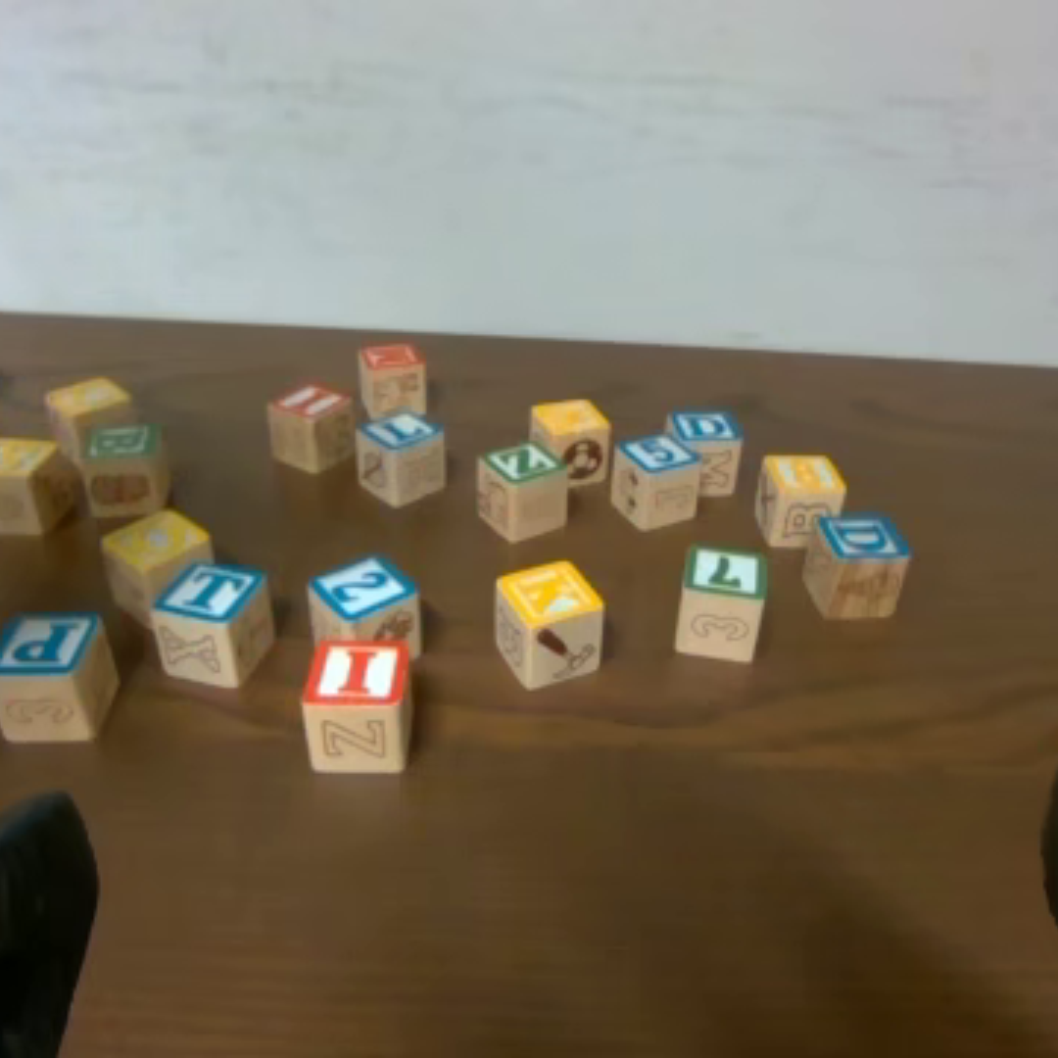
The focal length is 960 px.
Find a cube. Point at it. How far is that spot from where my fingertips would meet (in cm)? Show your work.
Where the fingertips would meet: pixel (555, 875), depth ≈ 9.5 cm
Cube: pixel (48, 674), depth ≈ 29.3 cm
Ahead = object depth - fingertip depth = 29.3 - 9.5 = 19.8 cm
Right of the fingertips ≈ -15.7 cm
Down from the fingertips ≈ 1.2 cm
Straight-line distance = √(ahead² + right² + down²) = √(19.8² + (-15.7)² + 1.2²) = 25.3 cm
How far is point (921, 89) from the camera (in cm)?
52.7
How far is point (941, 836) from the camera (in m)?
0.29
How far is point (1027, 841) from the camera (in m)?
0.29
